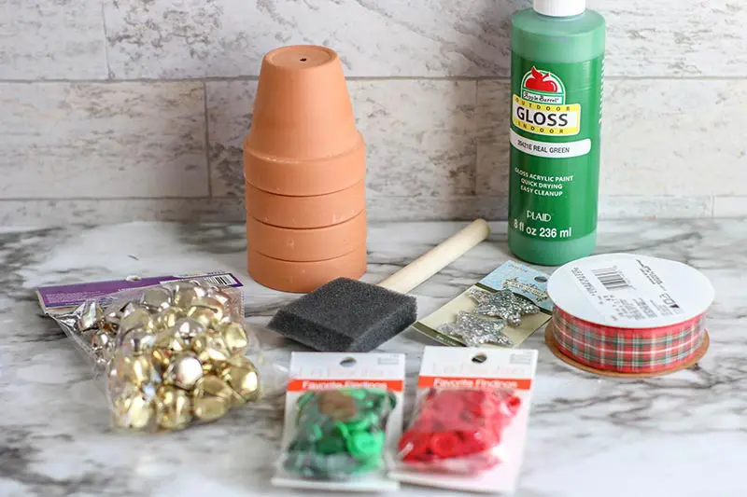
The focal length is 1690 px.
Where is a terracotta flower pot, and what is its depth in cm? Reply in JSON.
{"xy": [305, 172], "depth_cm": 90.3}
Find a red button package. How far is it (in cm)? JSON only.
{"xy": [468, 420], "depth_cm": 78.8}
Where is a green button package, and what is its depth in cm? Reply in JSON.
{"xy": [341, 421], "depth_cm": 78.2}
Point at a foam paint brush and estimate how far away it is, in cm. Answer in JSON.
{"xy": [369, 303], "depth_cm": 88.4}
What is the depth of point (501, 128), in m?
1.001
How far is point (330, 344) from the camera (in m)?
0.862
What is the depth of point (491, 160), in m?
1.011
